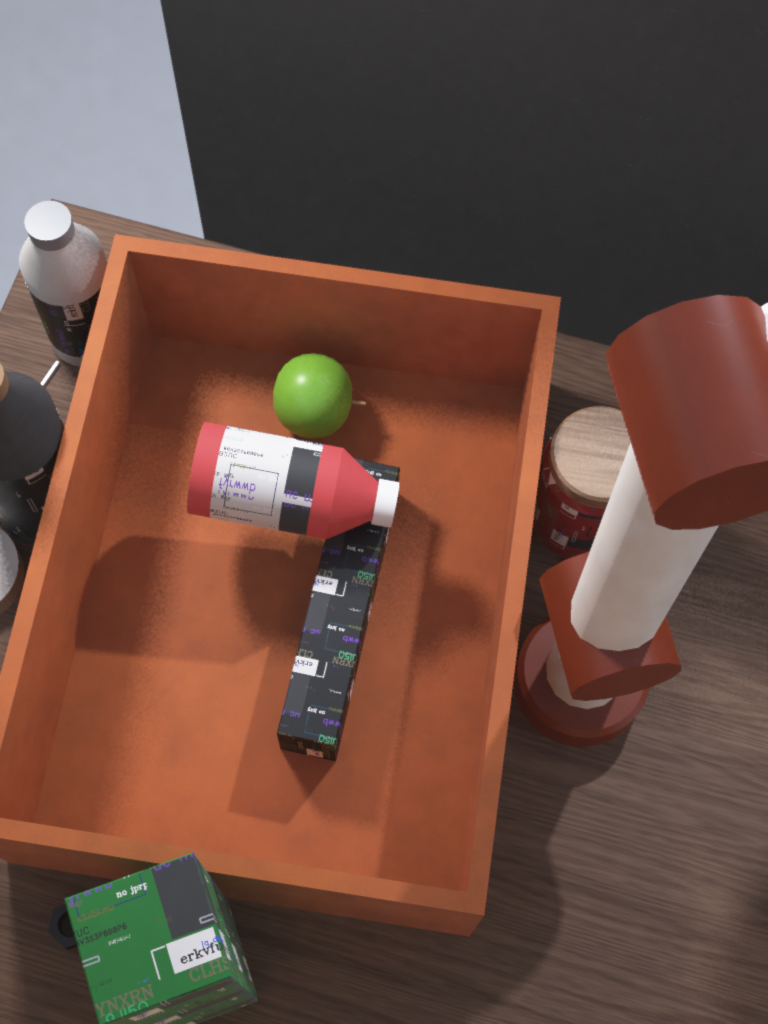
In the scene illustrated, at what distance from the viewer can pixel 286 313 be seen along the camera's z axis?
1008mm

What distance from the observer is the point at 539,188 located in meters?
1.360

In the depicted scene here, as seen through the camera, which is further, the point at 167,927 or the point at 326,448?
the point at 326,448

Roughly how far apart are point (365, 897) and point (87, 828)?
22.0 cm

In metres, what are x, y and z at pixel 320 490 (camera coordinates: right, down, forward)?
(-0.040, -0.014, 0.915)

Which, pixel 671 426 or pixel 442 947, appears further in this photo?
pixel 442 947

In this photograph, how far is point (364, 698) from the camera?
97.1 cm

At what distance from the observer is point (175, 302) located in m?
1.018

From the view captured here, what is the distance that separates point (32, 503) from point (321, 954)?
0.344 m

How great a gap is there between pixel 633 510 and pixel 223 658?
0.414 metres

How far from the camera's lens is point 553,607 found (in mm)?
848

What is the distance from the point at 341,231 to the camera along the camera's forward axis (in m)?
1.529

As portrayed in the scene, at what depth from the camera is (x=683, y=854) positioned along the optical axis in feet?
3.081

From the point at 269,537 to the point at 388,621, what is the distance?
0.339 feet

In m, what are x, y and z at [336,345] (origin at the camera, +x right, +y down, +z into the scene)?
(-0.034, -0.120, 1.041)

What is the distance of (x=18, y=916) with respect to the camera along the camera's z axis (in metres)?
0.919

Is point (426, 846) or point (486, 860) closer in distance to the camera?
point (486, 860)
